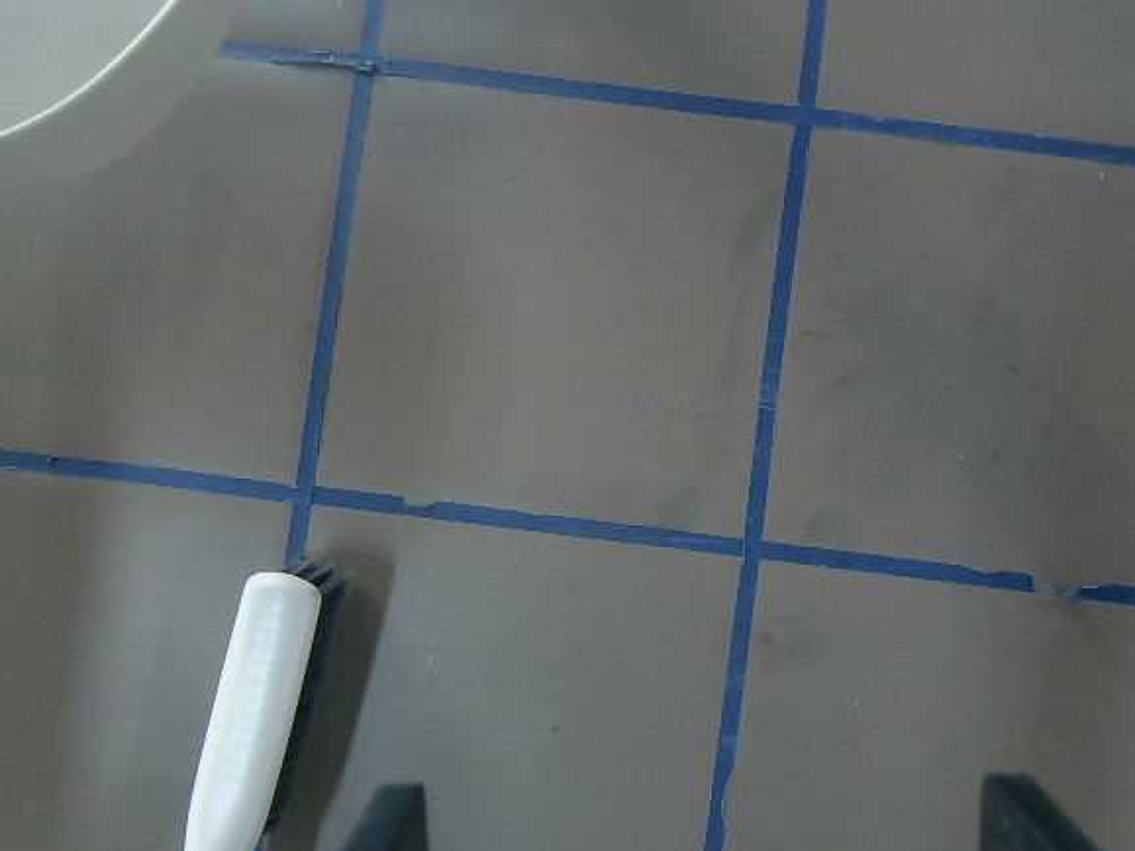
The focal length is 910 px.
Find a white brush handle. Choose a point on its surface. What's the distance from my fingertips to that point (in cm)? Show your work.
Where the fingertips would meet: pixel (700, 805), depth ≈ 16.0 cm
White brush handle: pixel (267, 651), depth ≈ 43.3 cm
Ahead = object depth - fingertip depth = 43.3 - 16.0 = 27.3 cm
Right of the fingertips ≈ -18.8 cm
Down from the fingertips ≈ 3.0 cm
Distance = sqrt(ahead^2 + right^2 + down^2) = sqrt(27.3^2 + (-18.8)^2 + 3.0^2) = 33.3 cm
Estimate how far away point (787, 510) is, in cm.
49.0
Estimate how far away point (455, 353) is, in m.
0.49
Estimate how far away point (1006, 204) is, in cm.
49.2
